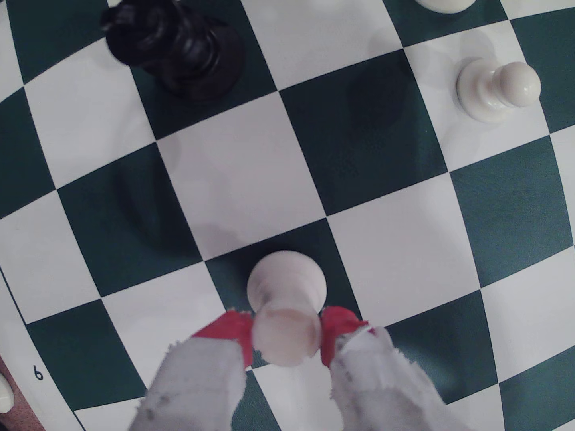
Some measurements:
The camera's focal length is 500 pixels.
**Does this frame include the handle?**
no

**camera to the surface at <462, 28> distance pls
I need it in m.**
0.123

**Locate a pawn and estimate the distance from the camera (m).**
<286, 291>, 0.118 metres

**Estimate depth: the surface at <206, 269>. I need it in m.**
0.140

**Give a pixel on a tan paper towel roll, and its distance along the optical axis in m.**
not in view

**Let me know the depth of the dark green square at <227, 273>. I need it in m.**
0.140

